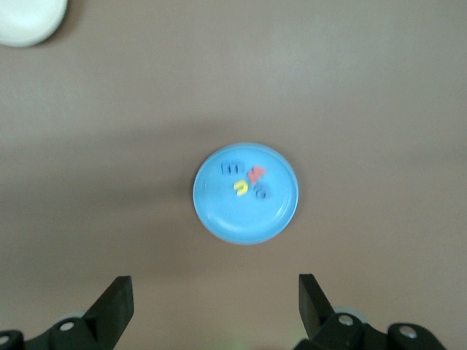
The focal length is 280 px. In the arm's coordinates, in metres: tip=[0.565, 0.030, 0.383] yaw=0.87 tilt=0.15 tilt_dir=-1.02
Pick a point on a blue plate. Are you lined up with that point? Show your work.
Blue plate: at (245, 189)
Going straight down, the gripper lands at: (236, 156)
Offset right in the picture ~ 0.017 m
Offset up in the picture ~ -0.065 m
Picture right, in the arm's axes = (cos(yaw), sin(yaw)) = (cos(0.87), sin(0.87)) = (0.645, 0.764)
Picture up, in the arm's axes = (-sin(yaw), cos(yaw)) = (-0.764, 0.645)
Move = offset right * picture right + offset up * picture up = 0.017 * (0.645, 0.764) + (-0.065) * (-0.764, 0.645) = (0.061, -0.029) m
Goal = tip + move = (0.565, 0.030) + (0.061, -0.029) = (0.626, 0.001) m
Distance to move = sqrt(0.061**2 + (-0.029)**2) = 0.068 m
Lined up (within 0.02 m)? 0.068 >= 0.02, so no
